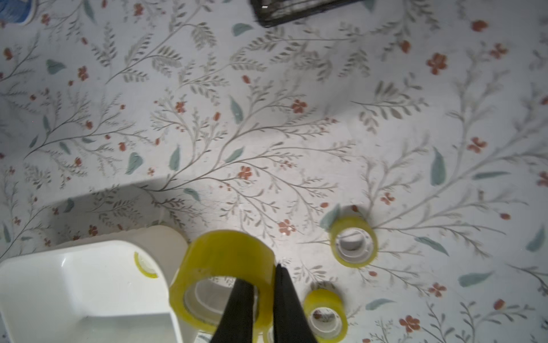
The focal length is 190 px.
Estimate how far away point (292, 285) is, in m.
0.079
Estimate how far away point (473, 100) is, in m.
0.175
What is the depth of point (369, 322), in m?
0.220
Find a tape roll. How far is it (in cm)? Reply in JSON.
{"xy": [354, 245], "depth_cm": 21.2}
